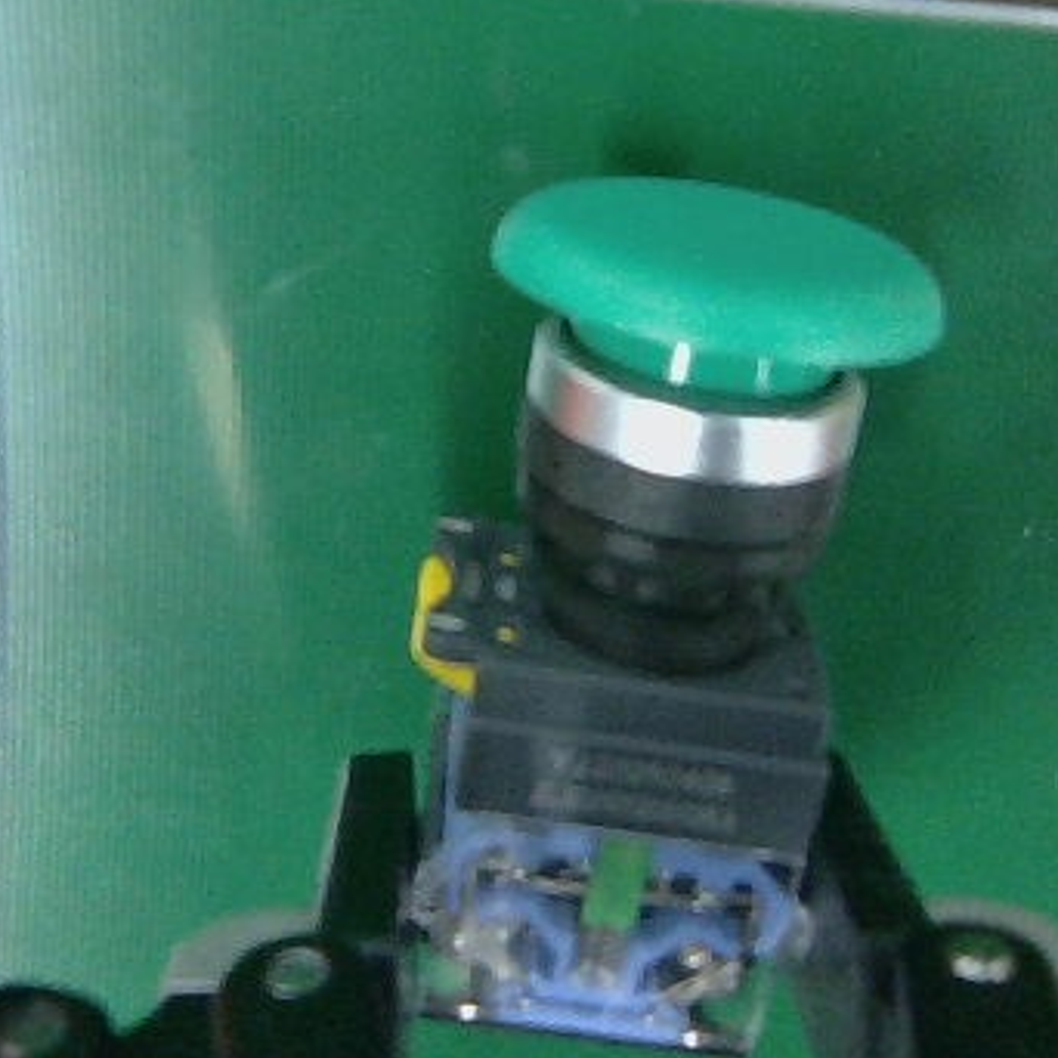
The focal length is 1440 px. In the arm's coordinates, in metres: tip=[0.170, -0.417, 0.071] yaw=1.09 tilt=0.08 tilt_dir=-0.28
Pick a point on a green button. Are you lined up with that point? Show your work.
Green button: pixel (685, 508)
Spot straight below the gripper: (591, 836)
Error right in the picture ~ 0.006 m
Error up in the picture ~ 0.046 m
Picture right, in the arm's axes = (cos(yaw), sin(yaw)) = (cos(1.09), sin(1.09)) = (0.462, 0.887)
Picture up, in the arm's axes = (-sin(yaw), cos(yaw)) = (-0.887, 0.462)
Move = error right * picture right + error up * picture up = 0.006 * (0.462, 0.887) + 0.046 * (-0.887, 0.462) = (-0.038, 0.027) m
Goal = tip + move = (0.170, -0.417) + (-0.038, 0.027) = (0.132, -0.390) m
Length of the move = sqrt((-0.038)**2 + 0.027**2) = 0.047 m
Lined up (within 0.02 m)? 0.047 >= 0.02, so no
